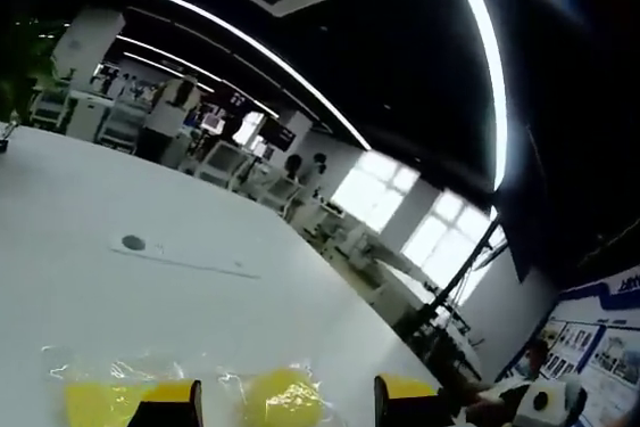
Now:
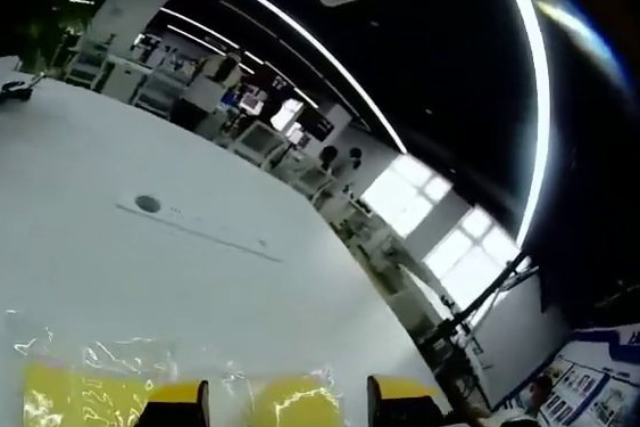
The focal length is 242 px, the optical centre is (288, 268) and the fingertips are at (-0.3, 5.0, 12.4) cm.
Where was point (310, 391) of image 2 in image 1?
[293, 381]
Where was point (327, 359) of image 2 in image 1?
[309, 356]
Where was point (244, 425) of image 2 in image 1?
[238, 417]
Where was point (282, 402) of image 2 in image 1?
[270, 393]
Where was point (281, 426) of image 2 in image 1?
[269, 414]
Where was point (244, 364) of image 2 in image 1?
[236, 365]
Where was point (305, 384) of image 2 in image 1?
[287, 376]
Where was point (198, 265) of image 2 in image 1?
[186, 291]
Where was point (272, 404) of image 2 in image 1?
[261, 396]
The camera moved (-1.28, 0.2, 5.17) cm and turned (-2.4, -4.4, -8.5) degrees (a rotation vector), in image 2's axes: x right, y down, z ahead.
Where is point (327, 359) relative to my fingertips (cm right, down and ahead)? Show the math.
Same point in image 1: (309, 356)
Lens distortion: too large to triangulate
Depth ≈ 31.2 cm
Right of the camera ≈ 5.3 cm
Down from the camera ≈ 12.4 cm
From the fingertips = (right, down, depth) − fingertips = (5.3, 12.4, 31.2) − (-0.3, 5.0, 12.4) = (5.6, 7.4, 18.8) cm
Between the fingers? no
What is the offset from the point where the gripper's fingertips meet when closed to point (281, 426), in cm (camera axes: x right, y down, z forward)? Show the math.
Same point in image 1: (269, 414)
Lens distortion: too large to triangulate
Depth ≈ 14.8 cm
Right of the camera ≈ -0.6 cm
Down from the camera ≈ 11.4 cm
From the fingertips = (right, down, depth) − fingertips = (-0.6, 11.4, 14.8) − (-0.3, 5.0, 12.4) = (-0.3, 6.4, 2.4) cm
Between the fingers? no
